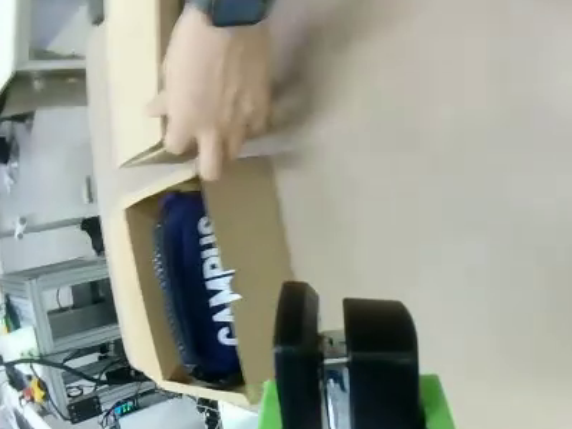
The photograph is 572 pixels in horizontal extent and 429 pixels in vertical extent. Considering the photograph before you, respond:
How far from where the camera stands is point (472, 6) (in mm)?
353

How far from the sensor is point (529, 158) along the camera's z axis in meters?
0.336

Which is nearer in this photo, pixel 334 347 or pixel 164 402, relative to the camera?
pixel 334 347

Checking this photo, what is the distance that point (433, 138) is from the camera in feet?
1.288

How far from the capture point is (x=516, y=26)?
330 mm

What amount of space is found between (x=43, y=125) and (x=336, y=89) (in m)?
3.657

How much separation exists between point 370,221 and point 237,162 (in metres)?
0.147

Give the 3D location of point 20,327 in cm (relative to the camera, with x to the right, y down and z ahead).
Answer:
(-120.2, 47.5, 207.7)

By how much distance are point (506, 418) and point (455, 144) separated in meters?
0.223

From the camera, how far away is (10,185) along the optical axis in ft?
14.588

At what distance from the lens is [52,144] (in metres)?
3.425

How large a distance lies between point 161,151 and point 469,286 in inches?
13.22

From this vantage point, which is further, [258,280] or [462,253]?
[258,280]

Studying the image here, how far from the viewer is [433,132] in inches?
15.43

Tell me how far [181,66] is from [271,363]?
28.7 centimetres

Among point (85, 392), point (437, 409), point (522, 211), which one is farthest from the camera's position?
point (85, 392)

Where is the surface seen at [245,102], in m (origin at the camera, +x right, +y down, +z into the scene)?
(-0.034, -0.095, 0.429)

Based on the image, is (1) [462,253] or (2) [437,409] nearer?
(2) [437,409]

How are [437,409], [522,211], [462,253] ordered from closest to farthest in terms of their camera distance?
[437,409]
[522,211]
[462,253]

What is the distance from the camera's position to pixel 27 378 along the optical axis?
78.81 inches

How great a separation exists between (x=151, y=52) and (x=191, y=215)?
180 millimetres

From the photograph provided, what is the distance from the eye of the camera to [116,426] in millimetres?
2138

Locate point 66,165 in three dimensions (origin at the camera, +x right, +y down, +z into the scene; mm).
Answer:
(-1461, -349, 3235)
